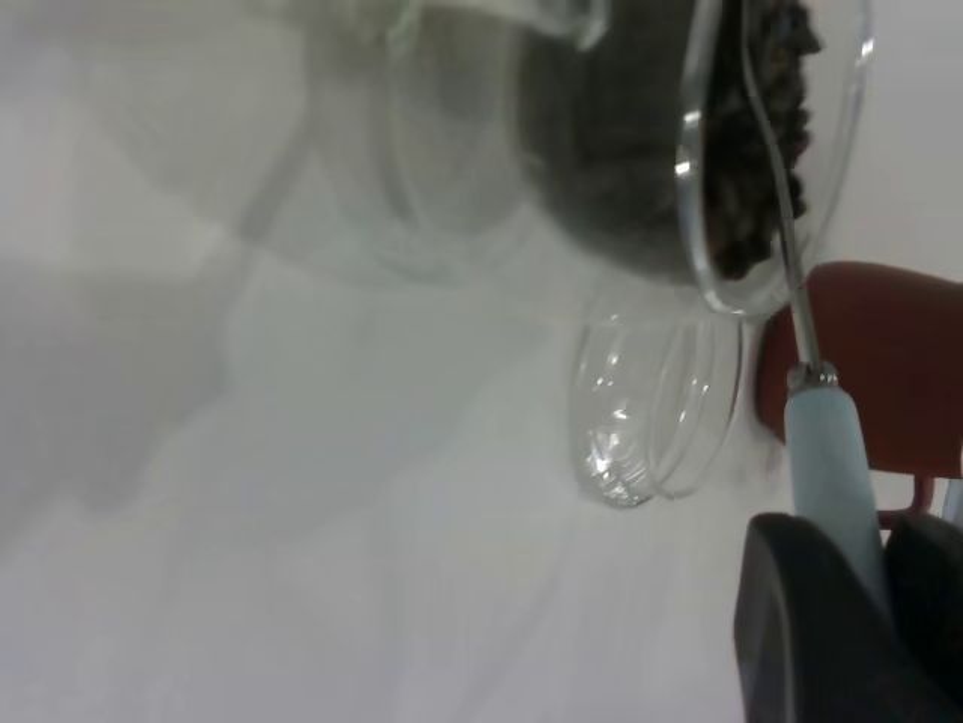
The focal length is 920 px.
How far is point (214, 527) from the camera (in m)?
0.194
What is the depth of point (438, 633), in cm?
26.8
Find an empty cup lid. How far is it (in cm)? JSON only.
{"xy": [655, 408], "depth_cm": 34.9}
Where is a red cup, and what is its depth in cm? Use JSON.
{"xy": [882, 347], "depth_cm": 38.0}
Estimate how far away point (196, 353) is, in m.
0.181
